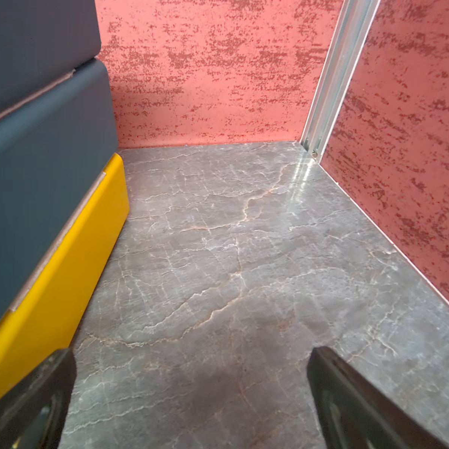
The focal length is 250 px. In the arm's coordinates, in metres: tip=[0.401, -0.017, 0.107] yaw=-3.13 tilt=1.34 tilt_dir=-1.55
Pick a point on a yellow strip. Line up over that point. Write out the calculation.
Yellow strip: at (36, 329)
Where the gripper would land: (191, 435)
Gap right in the picture ≈ -0.088 m
Gap up in the picture ≈ 0.031 m
Picture right, in the arm's axes = (cos(yaw), sin(yaw)) = (cos(-3.13), sin(-3.13)) = (-1.000, -0.012)
Picture up, in the arm's axes = (-sin(yaw), cos(yaw)) = (0.012, -1.000)
Move = gap right × picture right + gap up × picture up = -0.088 × (-1.000, -0.012) + 0.031 × (0.012, -1.000) = (0.088, -0.030) m
Target = tip + move = (0.401, -0.017) + (0.088, -0.030) = (0.489, -0.047) m
Distance to move = √(0.088² + (-0.030)²) = 0.093 m
Lined up before moving (within 0.02 m)? 0.093 ≥ 0.02, so no
